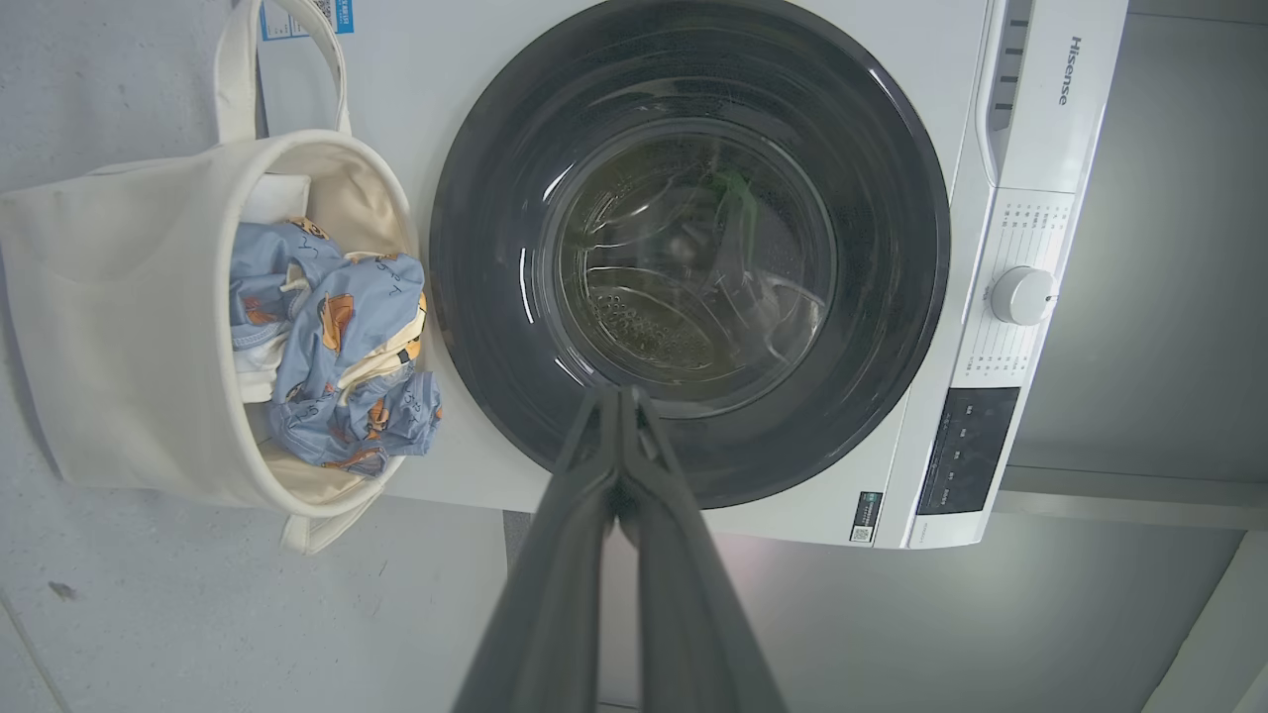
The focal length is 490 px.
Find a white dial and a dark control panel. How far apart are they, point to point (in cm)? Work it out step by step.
White dial: pixel (1022, 294), depth ≈ 46.7 cm
Dark control panel: pixel (966, 451), depth ≈ 54.4 cm
Offset in the image plane ≈ 17.0 cm
Depth offset = 54.4 - 46.7 = 7.7 cm
Distance = √(offset in the image plane² + depth offset²) = √(17.0² + 7.7²) = 18.7 cm
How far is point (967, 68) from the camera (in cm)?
41.5
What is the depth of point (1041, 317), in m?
0.467
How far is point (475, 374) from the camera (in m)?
0.514
